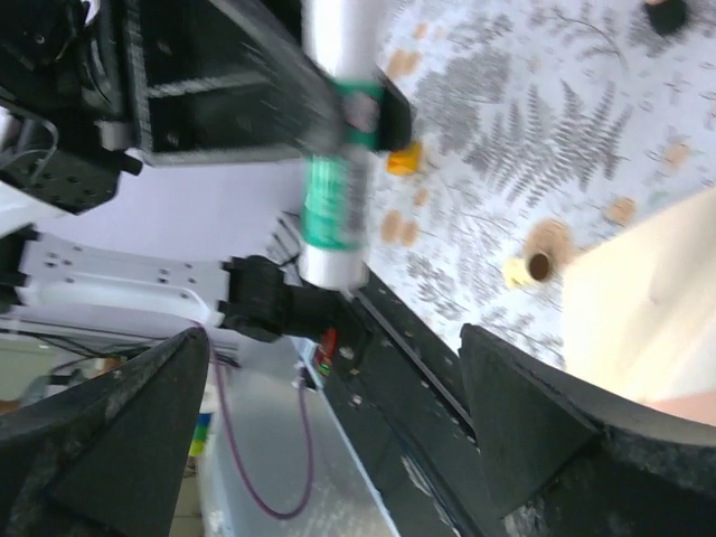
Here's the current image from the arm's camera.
### Ranking point (566, 368) and point (95, 276) by distance from the camera, which comes out farther?
point (95, 276)

### Ranking point (451, 357) and point (446, 120) by distance from the camera, which comes out farther?
point (446, 120)

### Ranking point (373, 283) and point (272, 252) by distance from the camera, which comes out farther?
point (272, 252)

### How far does the camera sit from point (669, 330) (centimeters)?
27.1cm

### Estimate the distance that separates point (566, 368) and point (446, 120). I need it in centimeters.
28.9cm

### Taking depth into account, what's the distance between point (373, 283) and point (669, 330) (centimeters)?
32.5cm

